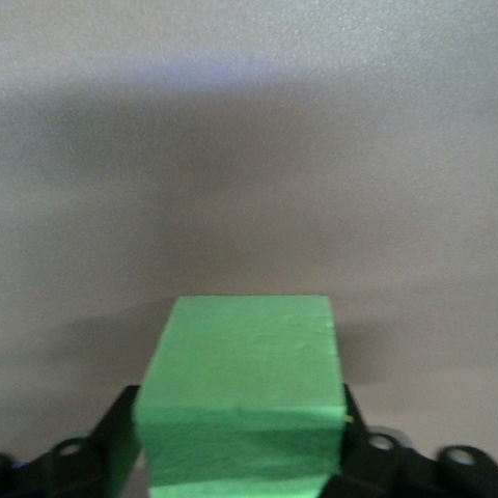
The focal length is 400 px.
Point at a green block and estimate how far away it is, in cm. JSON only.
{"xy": [239, 414], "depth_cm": 10.7}
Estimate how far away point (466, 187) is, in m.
0.14
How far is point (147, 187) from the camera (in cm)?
14.2
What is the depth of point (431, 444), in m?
0.19
